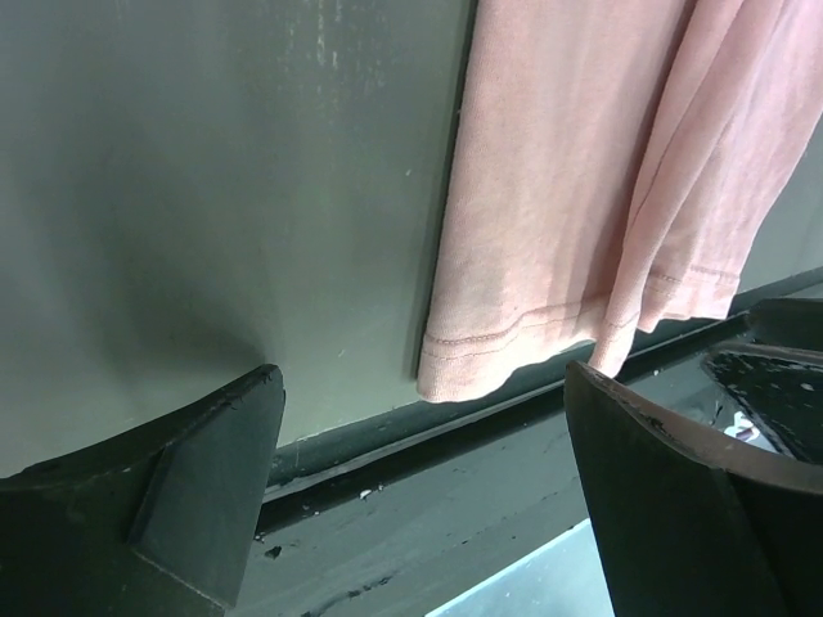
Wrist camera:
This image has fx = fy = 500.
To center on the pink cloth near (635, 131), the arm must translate right.
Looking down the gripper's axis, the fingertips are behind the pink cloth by 0.087 meters.
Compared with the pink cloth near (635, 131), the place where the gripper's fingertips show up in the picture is lower.
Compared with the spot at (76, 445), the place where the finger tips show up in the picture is higher.
